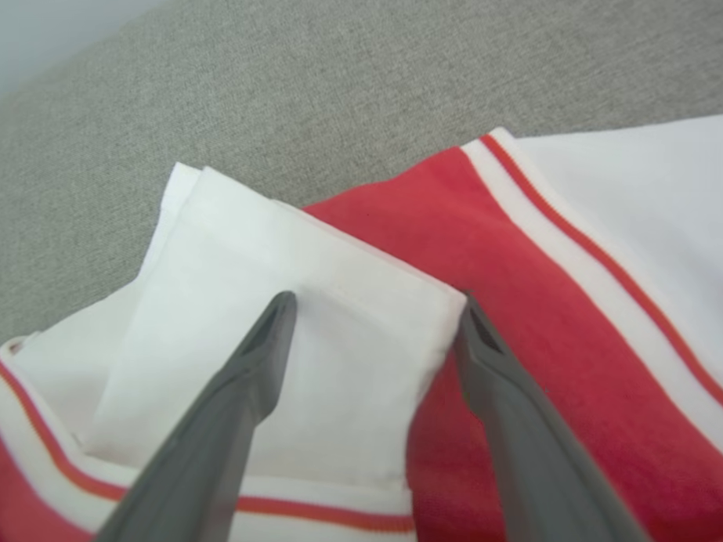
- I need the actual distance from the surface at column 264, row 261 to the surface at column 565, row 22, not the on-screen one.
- 12 centimeters
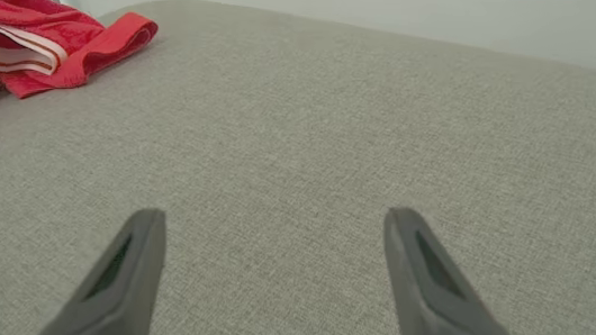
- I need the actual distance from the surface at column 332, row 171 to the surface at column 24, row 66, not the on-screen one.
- 27 centimeters
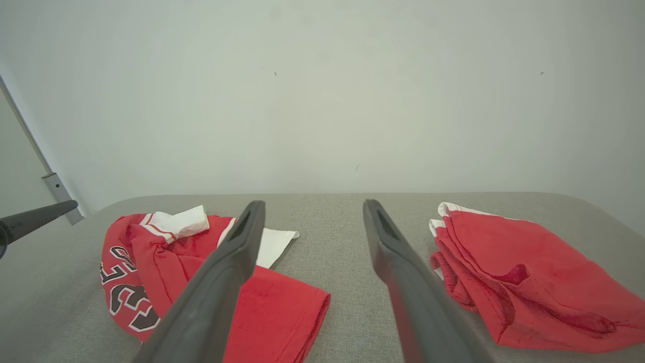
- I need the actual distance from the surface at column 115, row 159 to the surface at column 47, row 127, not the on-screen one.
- 29 centimeters
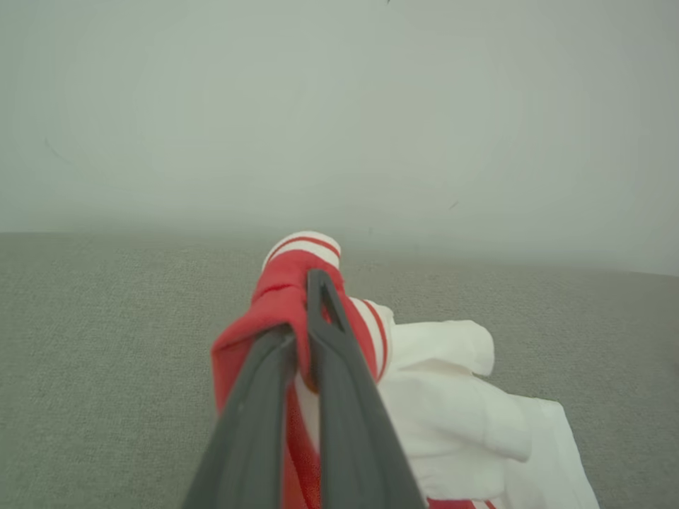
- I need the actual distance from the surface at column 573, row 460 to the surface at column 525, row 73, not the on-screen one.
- 40 centimeters
